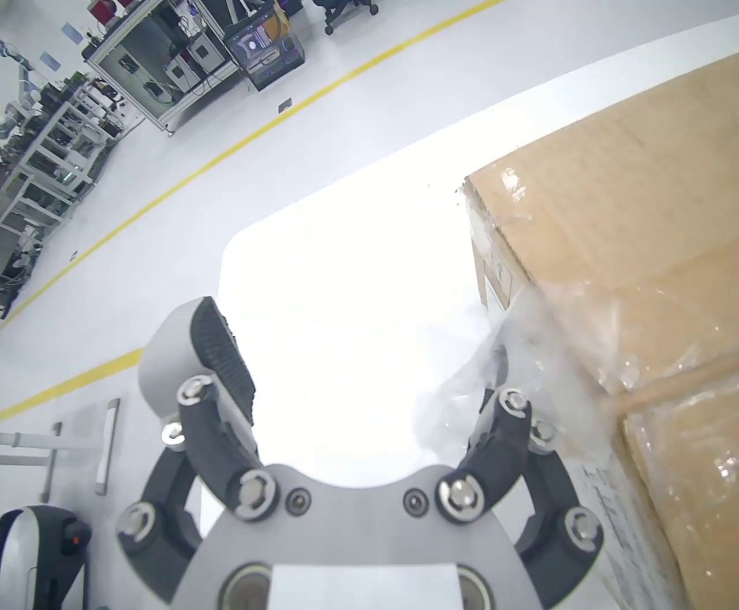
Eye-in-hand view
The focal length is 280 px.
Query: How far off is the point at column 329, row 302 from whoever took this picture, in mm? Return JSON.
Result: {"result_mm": 360}
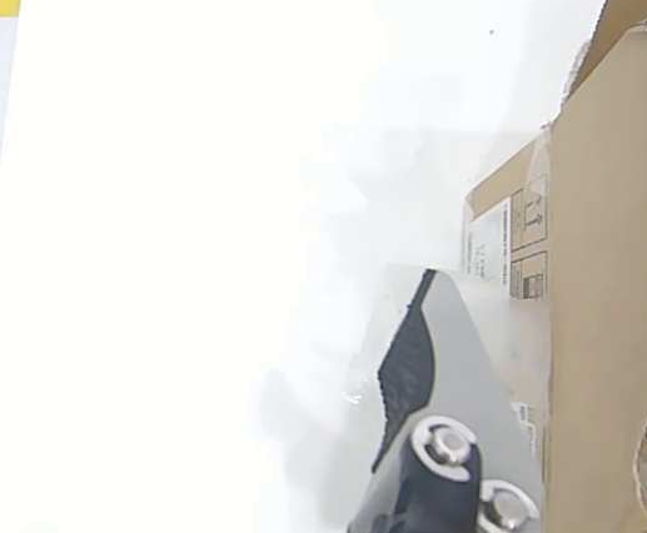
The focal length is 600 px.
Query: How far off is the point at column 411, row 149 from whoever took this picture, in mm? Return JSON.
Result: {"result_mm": 496}
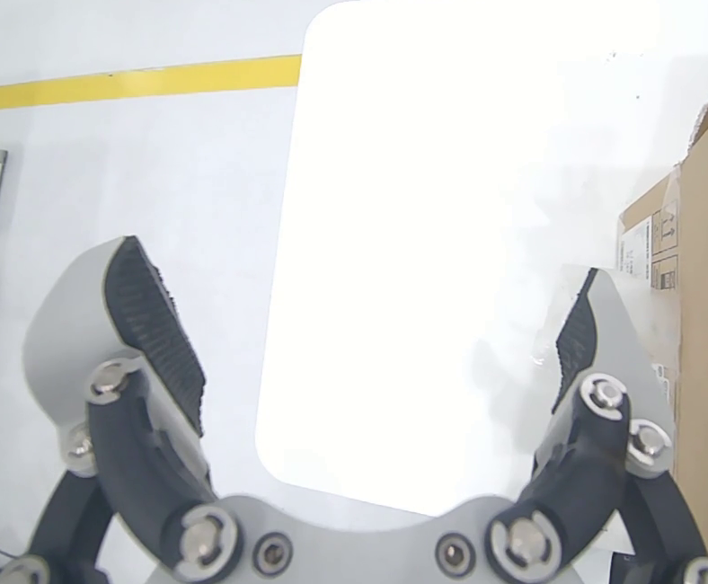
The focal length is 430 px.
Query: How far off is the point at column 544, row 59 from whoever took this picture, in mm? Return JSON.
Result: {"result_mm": 448}
